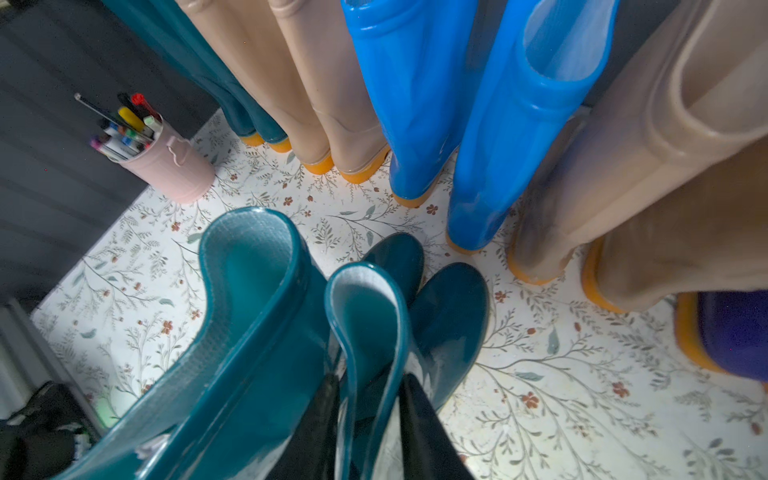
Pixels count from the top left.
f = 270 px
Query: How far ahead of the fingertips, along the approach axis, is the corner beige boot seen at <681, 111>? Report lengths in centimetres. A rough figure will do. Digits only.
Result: 5
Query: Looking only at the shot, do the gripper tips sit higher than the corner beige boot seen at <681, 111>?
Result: no
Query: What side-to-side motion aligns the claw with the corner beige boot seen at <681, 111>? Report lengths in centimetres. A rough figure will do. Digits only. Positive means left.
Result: -12
